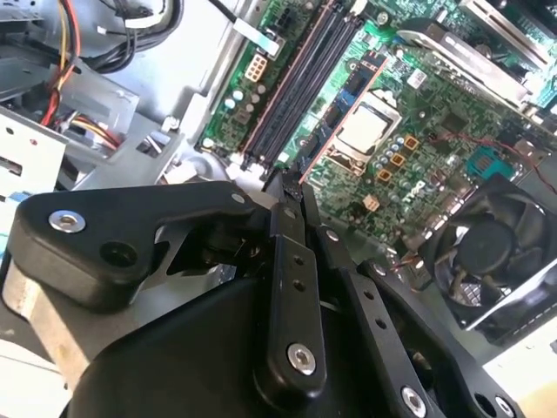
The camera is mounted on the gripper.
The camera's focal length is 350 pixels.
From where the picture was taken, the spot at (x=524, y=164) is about 28.7 cm away.
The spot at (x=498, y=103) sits 23.2 cm from the camera.
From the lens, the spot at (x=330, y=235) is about 12.5 cm away.
